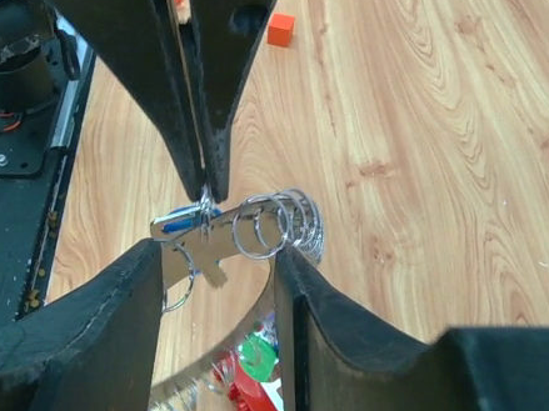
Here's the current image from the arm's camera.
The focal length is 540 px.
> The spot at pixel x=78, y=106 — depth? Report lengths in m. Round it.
~0.54 m
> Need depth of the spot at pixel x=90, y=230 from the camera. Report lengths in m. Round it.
~0.45 m
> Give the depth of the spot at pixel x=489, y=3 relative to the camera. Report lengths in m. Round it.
~0.68 m
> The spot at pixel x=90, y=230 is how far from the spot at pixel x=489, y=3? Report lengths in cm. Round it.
~55 cm
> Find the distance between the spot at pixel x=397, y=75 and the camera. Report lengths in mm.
~590 mm
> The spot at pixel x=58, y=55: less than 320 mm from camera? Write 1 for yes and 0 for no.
0
